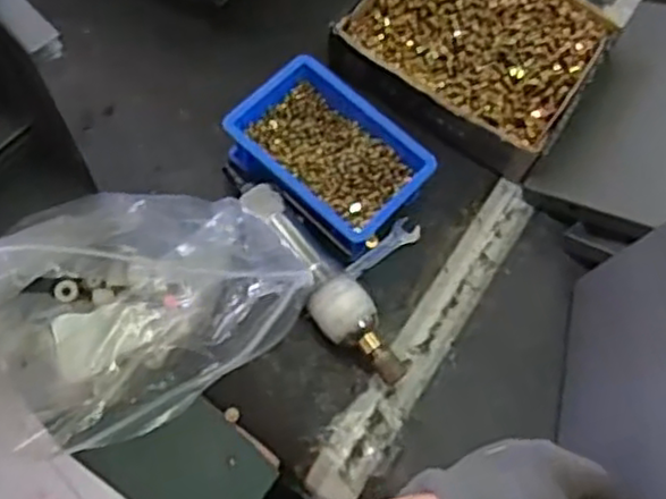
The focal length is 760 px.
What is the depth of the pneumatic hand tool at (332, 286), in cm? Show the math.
Edge pixels: (238, 196), (402, 377)
True size across the view ≈ 18.6 cm
Apparent size = √((402 − 238)² + (377 − 196)²) = 244 px
Depth = focal length × true size ÷ apparent size = 760 × 18.6 ÷ 244 = 57.9 cm
